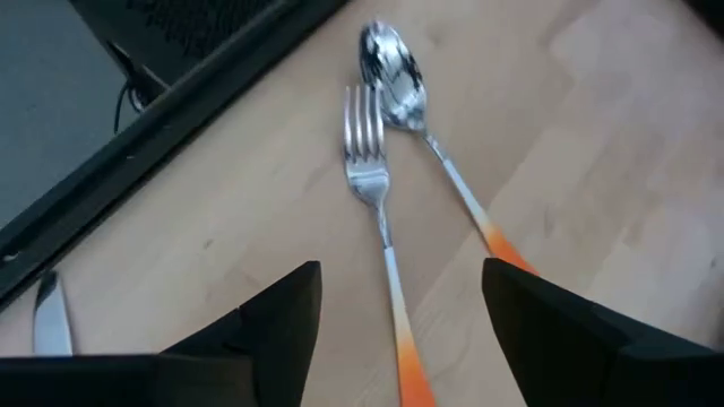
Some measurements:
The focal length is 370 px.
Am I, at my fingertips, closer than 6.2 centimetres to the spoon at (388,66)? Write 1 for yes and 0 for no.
0
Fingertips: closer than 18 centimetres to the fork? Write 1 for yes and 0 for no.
1
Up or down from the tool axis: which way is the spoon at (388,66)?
up
